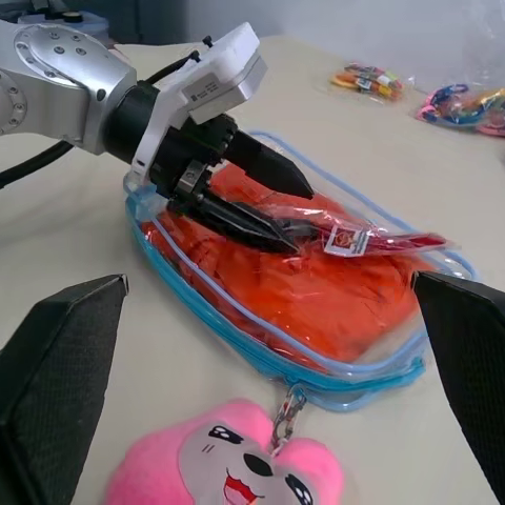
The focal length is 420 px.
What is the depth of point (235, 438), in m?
0.184
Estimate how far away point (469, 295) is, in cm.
7.8
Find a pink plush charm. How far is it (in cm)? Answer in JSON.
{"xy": [211, 460], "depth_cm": 17.2}
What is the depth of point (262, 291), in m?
0.276
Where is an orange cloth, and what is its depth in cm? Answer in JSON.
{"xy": [338, 304], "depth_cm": 28.1}
